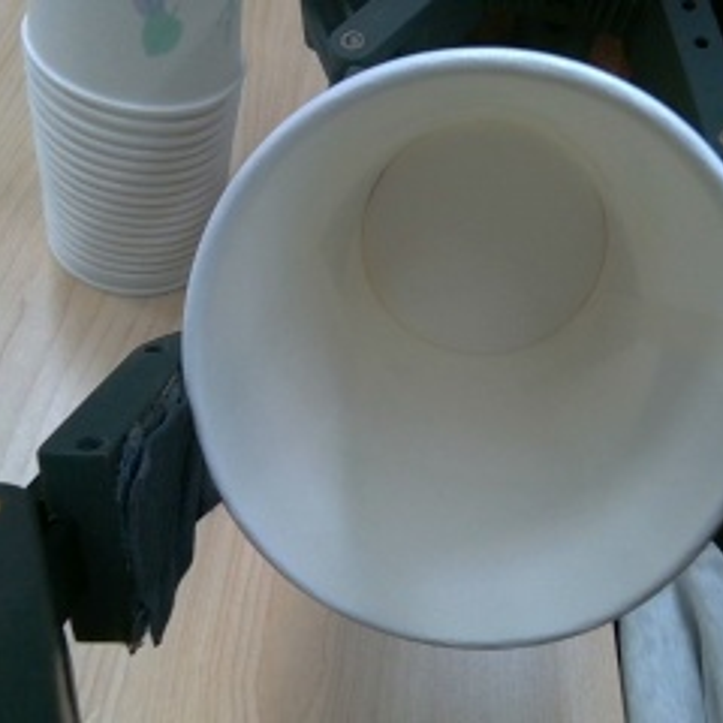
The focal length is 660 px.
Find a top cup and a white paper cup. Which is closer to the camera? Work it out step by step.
Top cup: pixel (140, 52), depth ~ 19.4 cm
White paper cup: pixel (483, 323), depth ~ 13.9 cm
Comparison: 13.9 < 19.4
Answer: white paper cup
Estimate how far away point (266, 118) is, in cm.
36.5
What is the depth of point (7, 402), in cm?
23.8
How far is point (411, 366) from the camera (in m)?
0.134
